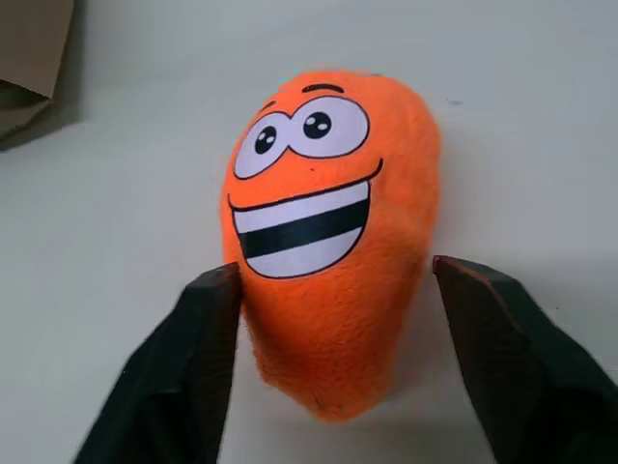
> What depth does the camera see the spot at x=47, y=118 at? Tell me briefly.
The depth of the spot at x=47, y=118 is 19.3 cm.
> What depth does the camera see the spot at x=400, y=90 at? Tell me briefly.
The depth of the spot at x=400, y=90 is 10.8 cm.
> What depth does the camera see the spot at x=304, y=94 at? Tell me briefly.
The depth of the spot at x=304, y=94 is 10.7 cm.
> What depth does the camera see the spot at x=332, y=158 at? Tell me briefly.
The depth of the spot at x=332, y=158 is 9.3 cm.
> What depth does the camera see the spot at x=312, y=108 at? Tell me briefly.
The depth of the spot at x=312, y=108 is 10.2 cm.
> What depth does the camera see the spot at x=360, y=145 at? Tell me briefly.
The depth of the spot at x=360, y=145 is 9.4 cm.
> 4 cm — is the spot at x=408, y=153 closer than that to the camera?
no
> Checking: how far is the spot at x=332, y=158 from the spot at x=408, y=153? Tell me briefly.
A string stretched from the spot at x=332, y=158 to the spot at x=408, y=153 would measure 2.1 cm.
